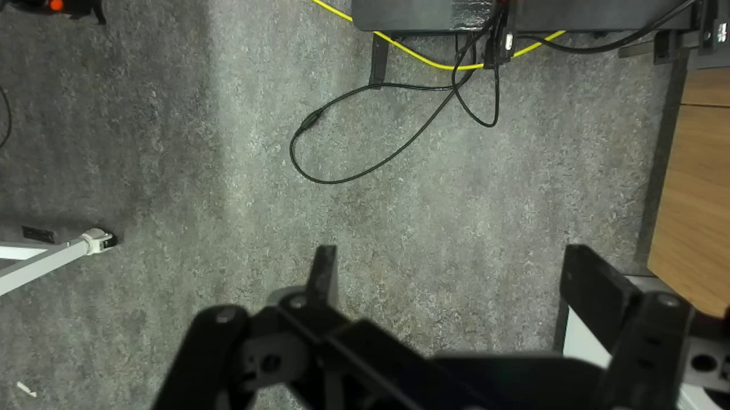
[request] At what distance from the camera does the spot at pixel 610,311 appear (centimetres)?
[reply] It's roughly 13 cm from the lens.
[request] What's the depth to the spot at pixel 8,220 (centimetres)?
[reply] That's 174 cm.
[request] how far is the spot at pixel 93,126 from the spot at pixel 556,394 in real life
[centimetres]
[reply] roughly 184 cm
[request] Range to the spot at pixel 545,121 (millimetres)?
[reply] I'd say 1271 mm.
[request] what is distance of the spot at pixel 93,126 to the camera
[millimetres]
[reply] About 1555 mm from the camera.
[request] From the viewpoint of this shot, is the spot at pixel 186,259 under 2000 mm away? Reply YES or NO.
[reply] YES
